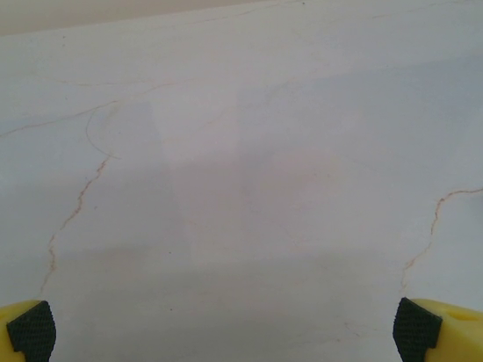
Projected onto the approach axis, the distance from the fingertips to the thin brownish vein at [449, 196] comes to 4.2 inches.
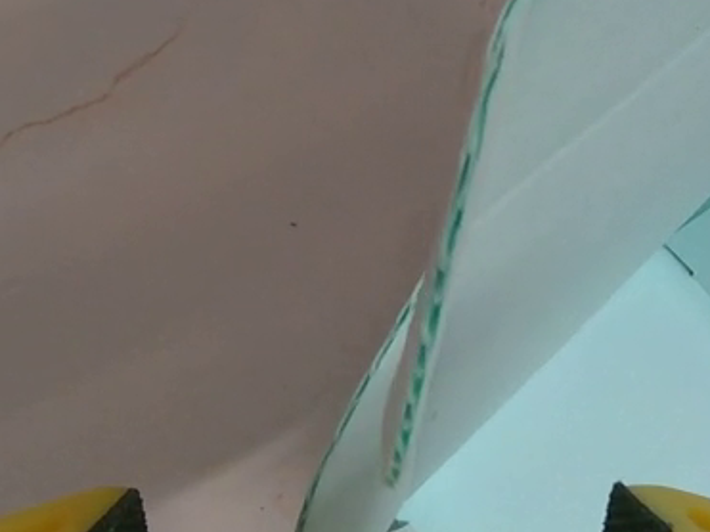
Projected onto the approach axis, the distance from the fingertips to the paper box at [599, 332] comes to 5.5 inches.
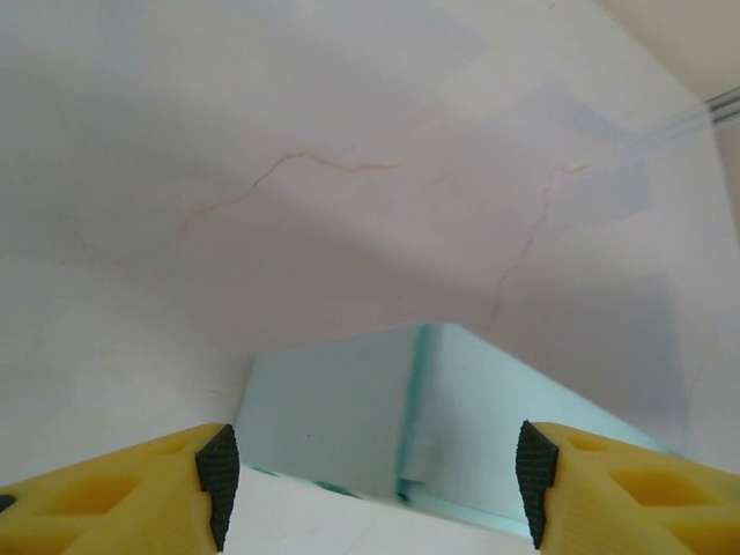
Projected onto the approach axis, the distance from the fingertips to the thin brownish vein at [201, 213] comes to 4.2 inches.
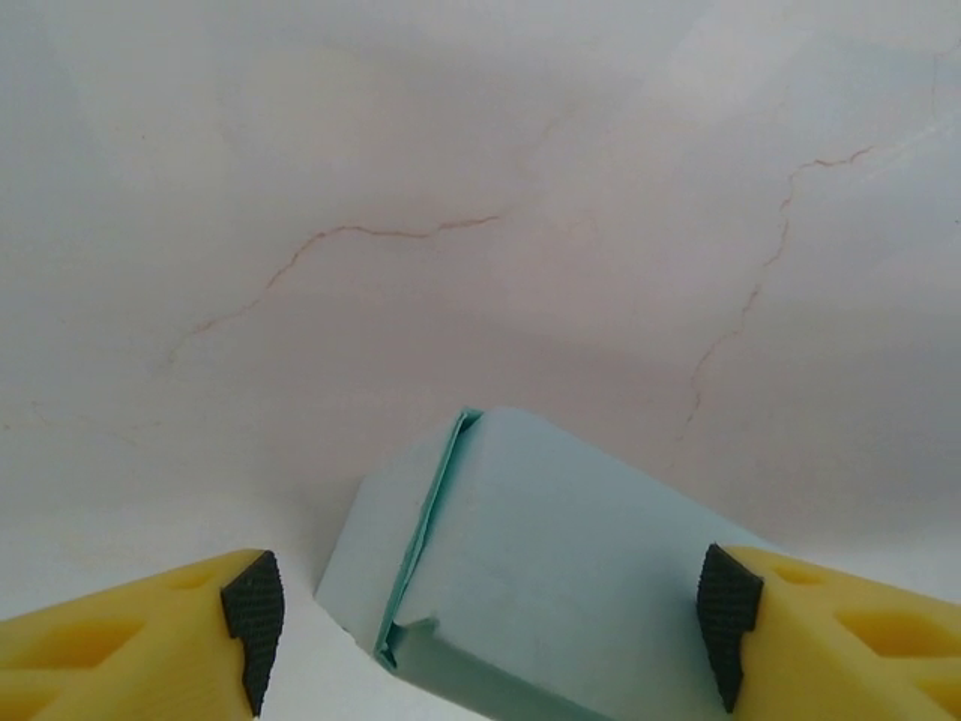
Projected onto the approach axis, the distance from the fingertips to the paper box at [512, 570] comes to 0.3 inches.
